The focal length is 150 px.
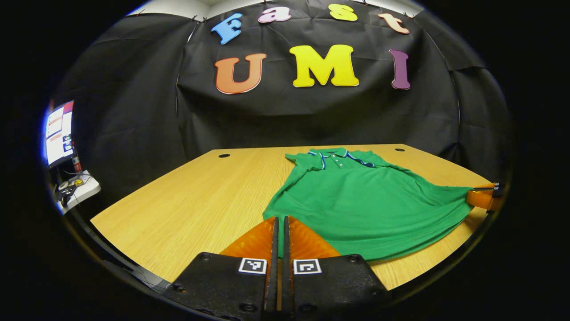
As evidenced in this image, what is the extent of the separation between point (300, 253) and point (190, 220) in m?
0.229

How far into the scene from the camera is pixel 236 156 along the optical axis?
56.3cm

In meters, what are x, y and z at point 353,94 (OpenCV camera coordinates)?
(0.344, -0.387, 0.578)

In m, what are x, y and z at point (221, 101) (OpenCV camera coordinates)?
(-0.339, -0.372, 0.652)

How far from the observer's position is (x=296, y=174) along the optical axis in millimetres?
362

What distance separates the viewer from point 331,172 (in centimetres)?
35.7

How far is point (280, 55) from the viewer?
570 millimetres

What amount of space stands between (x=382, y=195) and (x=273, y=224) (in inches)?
9.39

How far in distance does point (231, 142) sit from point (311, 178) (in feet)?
1.889

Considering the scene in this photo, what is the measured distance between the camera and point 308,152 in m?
0.557

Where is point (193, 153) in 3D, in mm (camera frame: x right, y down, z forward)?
(-555, -66, 744)

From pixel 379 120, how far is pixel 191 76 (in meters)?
1.124

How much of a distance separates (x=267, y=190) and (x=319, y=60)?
2.413 ft

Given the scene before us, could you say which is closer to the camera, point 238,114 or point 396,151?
point 396,151

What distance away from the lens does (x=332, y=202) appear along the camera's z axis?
241mm

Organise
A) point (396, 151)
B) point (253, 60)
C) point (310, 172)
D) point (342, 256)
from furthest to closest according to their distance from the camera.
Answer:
1. point (253, 60)
2. point (396, 151)
3. point (310, 172)
4. point (342, 256)

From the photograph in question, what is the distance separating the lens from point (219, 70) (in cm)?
59.6

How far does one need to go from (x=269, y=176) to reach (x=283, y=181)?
0.156ft

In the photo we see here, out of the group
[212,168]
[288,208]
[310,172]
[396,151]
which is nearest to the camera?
[288,208]

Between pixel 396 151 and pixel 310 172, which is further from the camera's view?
pixel 396 151

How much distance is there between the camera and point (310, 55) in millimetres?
535

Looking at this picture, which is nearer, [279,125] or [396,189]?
[396,189]

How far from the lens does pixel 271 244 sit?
3.44 inches
